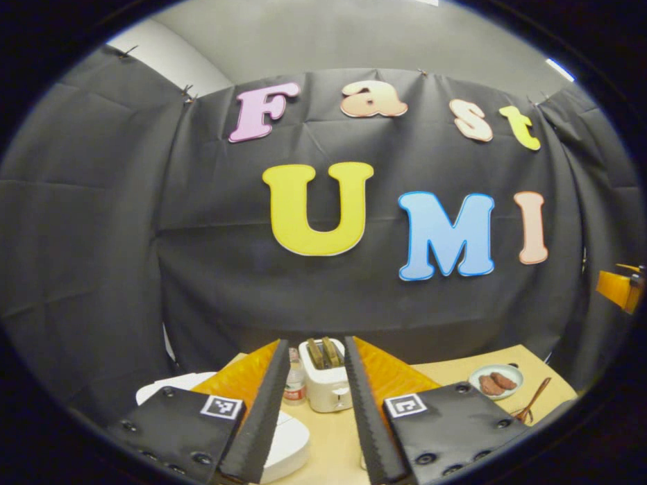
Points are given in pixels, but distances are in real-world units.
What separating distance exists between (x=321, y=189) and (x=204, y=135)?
61.0 centimetres

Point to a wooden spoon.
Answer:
(527, 409)

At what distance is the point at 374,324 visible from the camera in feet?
2.267

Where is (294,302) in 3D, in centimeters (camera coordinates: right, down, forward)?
(-9.7, 23.3, 72.2)

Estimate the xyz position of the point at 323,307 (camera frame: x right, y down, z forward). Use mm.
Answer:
(0, 245, 711)

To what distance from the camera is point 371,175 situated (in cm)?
67.2

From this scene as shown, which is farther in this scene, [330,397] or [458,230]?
[458,230]

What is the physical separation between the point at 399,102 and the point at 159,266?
1.234 meters

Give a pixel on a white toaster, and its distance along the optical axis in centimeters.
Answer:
[327,384], 43.0 centimeters

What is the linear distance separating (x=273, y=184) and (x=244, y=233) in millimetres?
216

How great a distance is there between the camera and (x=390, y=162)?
2.196 feet

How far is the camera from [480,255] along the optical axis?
634 millimetres

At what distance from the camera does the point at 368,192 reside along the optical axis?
68.4 centimetres

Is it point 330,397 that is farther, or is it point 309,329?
point 309,329

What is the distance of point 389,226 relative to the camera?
678mm

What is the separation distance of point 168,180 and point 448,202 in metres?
1.131

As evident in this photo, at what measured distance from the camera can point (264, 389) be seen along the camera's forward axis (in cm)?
7.8

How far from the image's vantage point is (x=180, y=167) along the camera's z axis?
77.0 cm

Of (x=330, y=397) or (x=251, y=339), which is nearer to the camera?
(x=330, y=397)

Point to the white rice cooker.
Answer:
(281,445)

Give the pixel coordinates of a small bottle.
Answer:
(293, 385)
